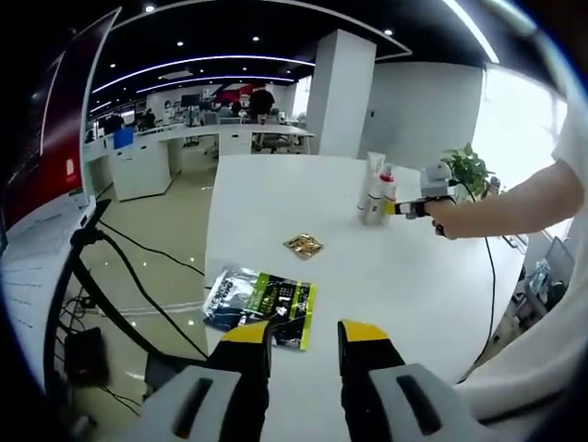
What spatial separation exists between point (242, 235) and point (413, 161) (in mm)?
3059

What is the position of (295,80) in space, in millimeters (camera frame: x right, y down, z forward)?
(5, -4293, 4857)

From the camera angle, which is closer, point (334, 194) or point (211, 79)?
point (334, 194)

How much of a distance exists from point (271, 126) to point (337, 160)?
7.191ft

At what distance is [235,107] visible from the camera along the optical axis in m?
3.35

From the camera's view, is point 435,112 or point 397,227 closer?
point 397,227

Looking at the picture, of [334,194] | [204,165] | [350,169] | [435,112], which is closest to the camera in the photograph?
[334,194]

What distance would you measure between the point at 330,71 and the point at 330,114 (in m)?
0.68

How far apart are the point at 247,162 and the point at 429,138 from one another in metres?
2.72

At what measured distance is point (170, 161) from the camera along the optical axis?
2.44 m

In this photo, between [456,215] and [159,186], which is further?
[159,186]

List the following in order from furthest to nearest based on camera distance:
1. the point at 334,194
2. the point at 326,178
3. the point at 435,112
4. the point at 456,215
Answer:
the point at 435,112
the point at 326,178
the point at 334,194
the point at 456,215

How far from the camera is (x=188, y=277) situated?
118.4cm

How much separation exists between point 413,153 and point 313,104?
1.76 meters

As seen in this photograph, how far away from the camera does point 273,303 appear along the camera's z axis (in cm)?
26.6

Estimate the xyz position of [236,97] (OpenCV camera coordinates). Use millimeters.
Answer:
(-1469, -3136, 4083)

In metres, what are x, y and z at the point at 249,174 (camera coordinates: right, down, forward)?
(-0.174, -0.183, 0.738)

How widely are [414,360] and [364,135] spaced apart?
392.9cm

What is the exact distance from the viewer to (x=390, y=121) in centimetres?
280.1

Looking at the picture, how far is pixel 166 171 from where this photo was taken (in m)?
2.18

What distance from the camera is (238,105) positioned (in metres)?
3.38

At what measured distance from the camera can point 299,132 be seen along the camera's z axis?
2.46m

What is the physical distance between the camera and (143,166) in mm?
1886
